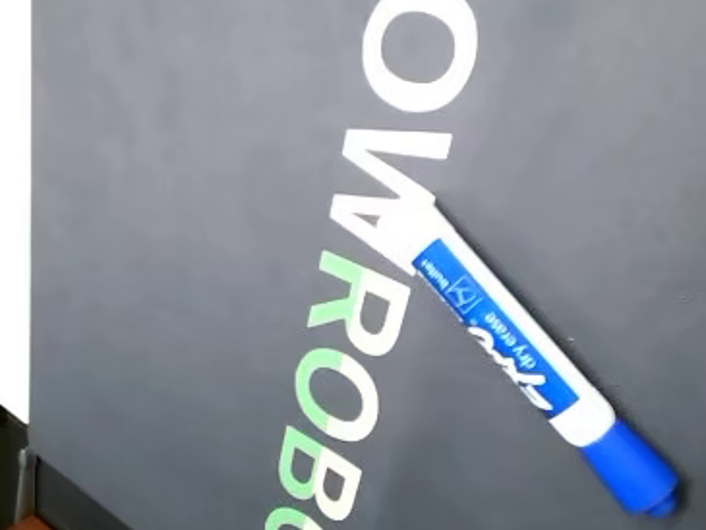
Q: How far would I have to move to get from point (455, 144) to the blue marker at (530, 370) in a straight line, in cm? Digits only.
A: 7.6
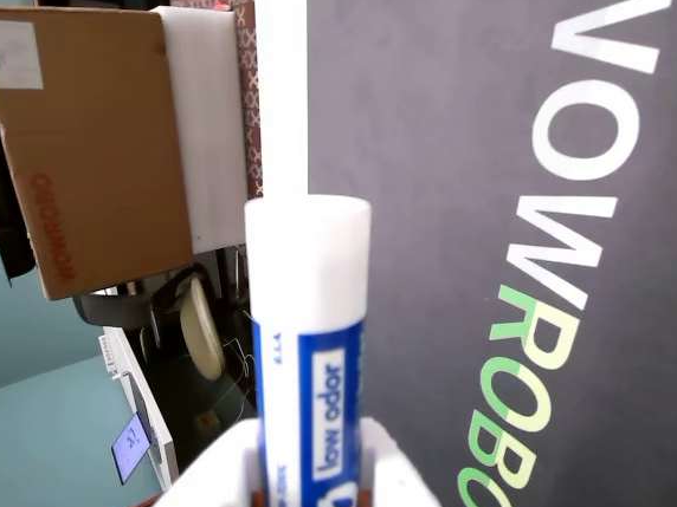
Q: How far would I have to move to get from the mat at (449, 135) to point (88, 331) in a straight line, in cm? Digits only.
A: 338.2
